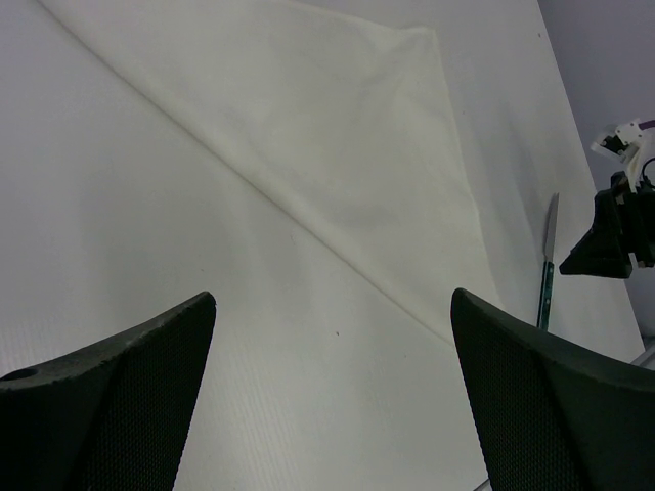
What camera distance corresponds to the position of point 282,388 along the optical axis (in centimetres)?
33.7

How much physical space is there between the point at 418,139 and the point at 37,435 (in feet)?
1.514

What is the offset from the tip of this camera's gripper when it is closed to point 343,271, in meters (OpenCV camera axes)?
(0.011, 0.005, 0.238)

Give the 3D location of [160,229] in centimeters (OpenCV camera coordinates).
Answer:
(-13.4, -1.4, 31.1)

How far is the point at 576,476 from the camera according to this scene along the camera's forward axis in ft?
0.241

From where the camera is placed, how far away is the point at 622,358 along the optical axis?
0.620 m

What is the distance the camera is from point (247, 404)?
0.320 meters

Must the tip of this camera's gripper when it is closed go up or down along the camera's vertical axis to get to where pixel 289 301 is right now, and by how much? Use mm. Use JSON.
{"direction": "down", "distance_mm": 29}

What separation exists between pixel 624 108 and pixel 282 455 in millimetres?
751

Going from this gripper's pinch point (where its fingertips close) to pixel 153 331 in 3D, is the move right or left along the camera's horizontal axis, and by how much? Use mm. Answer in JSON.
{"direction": "left", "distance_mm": 45}

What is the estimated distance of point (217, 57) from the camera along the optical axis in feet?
1.185

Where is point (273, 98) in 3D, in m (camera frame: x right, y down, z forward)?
(-0.057, -0.142, 0.383)

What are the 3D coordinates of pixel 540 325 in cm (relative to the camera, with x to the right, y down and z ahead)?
(27.4, 10.4, 52.6)

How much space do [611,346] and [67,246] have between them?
715mm

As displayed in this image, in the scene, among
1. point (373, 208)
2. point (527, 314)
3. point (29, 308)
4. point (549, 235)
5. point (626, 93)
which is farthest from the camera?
point (626, 93)

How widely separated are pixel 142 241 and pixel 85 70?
14.0 centimetres

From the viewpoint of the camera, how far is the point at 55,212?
10.94 inches

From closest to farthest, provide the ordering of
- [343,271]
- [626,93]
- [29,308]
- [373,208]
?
[29,308], [343,271], [373,208], [626,93]

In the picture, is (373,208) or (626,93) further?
(626,93)

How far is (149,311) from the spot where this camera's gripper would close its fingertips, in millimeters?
202

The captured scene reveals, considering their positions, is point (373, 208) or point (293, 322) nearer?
point (293, 322)

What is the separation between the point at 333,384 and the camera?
361 millimetres

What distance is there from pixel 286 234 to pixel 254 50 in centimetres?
18.1

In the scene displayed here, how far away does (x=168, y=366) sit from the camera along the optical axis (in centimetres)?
10.9

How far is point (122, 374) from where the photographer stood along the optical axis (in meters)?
0.086

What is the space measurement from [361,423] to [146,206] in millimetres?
266
